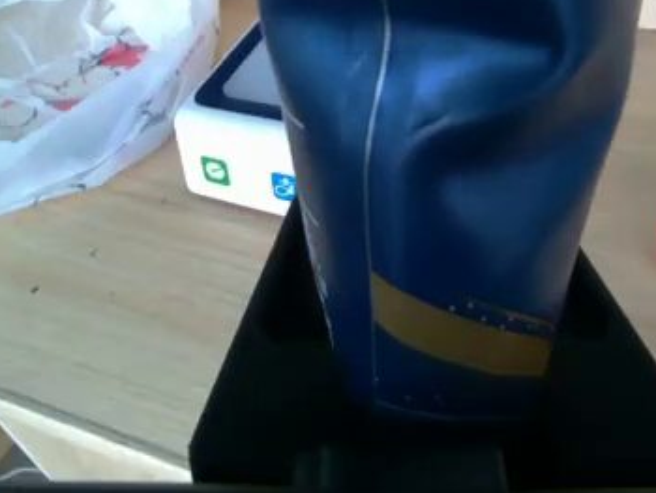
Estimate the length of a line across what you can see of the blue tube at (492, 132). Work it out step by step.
Physical span ≈ 3.0 cm
Opposite edges: (287, 132), (613, 132)
Apparent span = 613 - 287 = 326 px
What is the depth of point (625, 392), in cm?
7.3
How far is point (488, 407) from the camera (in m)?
0.069
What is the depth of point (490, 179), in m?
0.054
